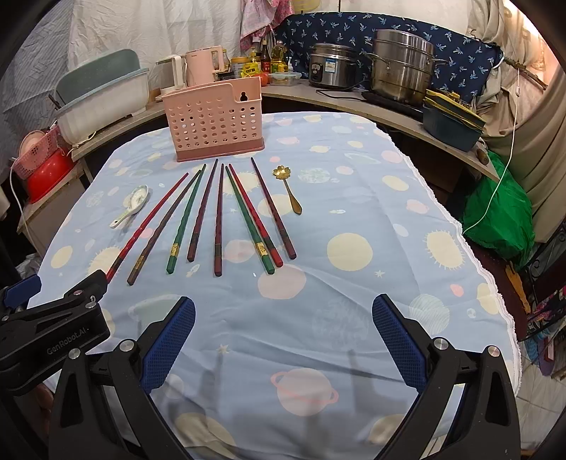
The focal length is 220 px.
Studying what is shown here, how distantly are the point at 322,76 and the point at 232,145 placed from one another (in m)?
0.835

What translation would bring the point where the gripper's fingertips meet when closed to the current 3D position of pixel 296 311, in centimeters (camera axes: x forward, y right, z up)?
(6.3, 1.0, -3.1)

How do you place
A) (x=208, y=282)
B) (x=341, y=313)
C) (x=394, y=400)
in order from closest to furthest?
(x=394, y=400) → (x=341, y=313) → (x=208, y=282)

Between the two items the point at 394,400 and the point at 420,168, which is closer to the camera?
the point at 394,400

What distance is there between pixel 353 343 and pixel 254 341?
0.085m

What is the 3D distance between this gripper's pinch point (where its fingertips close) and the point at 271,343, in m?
0.069

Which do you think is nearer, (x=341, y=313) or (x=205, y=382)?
(x=205, y=382)

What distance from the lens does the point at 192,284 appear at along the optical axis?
21.4 cm

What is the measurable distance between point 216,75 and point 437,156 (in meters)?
1.111

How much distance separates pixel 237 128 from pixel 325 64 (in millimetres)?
827

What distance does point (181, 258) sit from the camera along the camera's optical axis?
0.779 ft

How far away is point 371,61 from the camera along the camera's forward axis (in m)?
0.635

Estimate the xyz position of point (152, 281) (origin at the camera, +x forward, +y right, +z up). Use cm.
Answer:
(21.4, -15.1, -4.9)

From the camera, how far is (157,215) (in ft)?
0.953

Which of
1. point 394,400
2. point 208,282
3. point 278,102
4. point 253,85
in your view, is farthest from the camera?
point 278,102

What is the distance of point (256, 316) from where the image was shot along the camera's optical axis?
19.0cm

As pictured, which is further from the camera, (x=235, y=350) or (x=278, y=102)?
(x=278, y=102)

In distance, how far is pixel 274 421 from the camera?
4.92 inches

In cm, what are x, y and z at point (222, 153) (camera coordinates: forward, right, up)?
(40.3, -12.4, 16.8)

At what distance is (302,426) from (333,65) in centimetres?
122.1

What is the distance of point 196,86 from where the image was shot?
1.103ft

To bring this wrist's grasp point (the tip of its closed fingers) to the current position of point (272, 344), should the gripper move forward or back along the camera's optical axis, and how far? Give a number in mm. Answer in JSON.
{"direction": "forward", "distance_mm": 42}

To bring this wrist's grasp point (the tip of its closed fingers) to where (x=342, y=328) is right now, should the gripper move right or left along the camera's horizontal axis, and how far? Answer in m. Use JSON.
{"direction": "right", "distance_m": 0.050}

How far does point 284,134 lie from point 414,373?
0.498 m

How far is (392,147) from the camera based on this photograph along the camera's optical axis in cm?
43.9

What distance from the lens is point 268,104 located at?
2.966ft

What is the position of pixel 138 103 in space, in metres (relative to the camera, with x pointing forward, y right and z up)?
(0.589, -0.565, 0.522)
